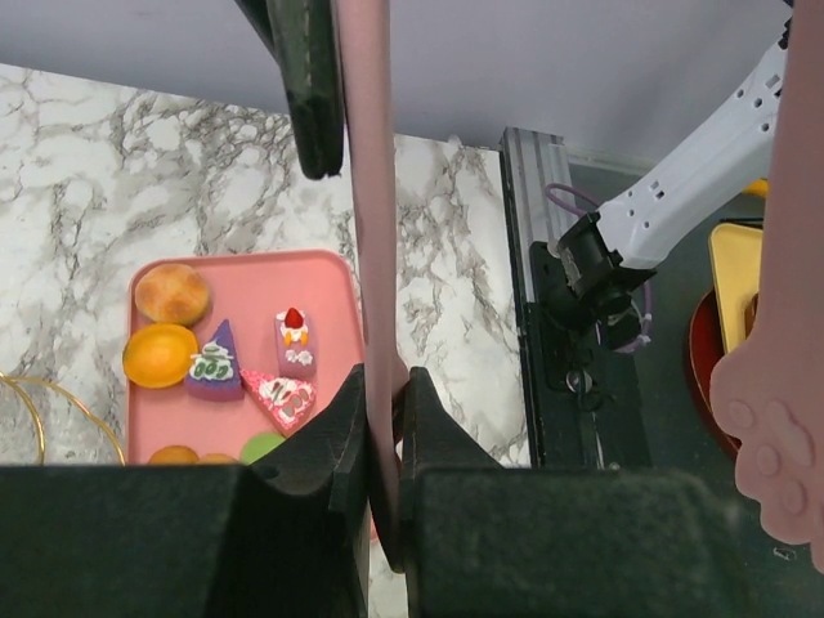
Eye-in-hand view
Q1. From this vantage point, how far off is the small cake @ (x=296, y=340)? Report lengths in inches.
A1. Approximately 18.1in

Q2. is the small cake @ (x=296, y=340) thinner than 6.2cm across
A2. Yep

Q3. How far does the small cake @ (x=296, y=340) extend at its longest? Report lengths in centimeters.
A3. Approximately 6.3cm

